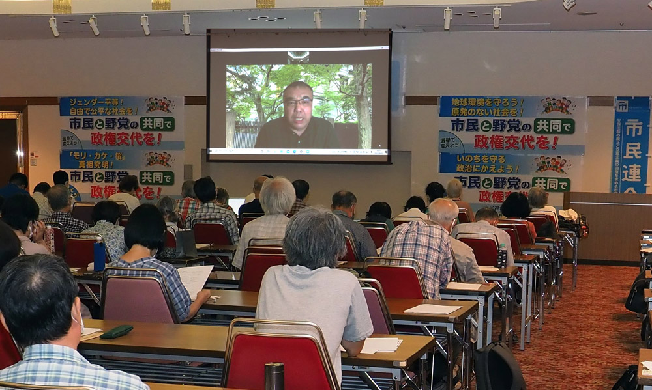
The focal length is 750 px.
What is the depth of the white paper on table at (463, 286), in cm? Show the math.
Edge pixels: (447, 285), (479, 287)
Actual size ≈ 19.7 cm
Size in pixels = √((479 - 447)² + (287 - 285)²) = 32 px
Distance from the camera = focal length × actual size / size in pixels = 750 × 19.7 / 32 = 461.7 cm
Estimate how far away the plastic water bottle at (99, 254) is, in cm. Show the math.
Edge pixels: (100, 240), (99, 271)
Actual size ≈ 19.8 cm
Size in pixels = √((100 - 99)² + (271 - 240)²) = 31 px
Distance from the camera = focal length × actual size / size in pixels = 750 × 19.8 / 31 = 479.0 cm
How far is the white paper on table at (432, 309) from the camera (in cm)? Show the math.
Edge pixels: (403, 312), (462, 306)
Actual size ≈ 28.0 cm
Size in pixels = √((462 - 403)² + (312 - 306)²) = 59 px
Distance from the camera = focal length × actual size / size in pixels = 750 × 28.0 / 59 = 355.9 cm
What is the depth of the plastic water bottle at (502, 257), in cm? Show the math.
Edge pixels: (503, 243), (501, 268)
Actual size ≈ 18.3 cm
Size in pixels = √((503 - 501)² + (268 - 243)²) = 25 px
Distance from the camera = focal length × actual size / size in pixels = 750 × 18.3 / 25 = 549.0 cm
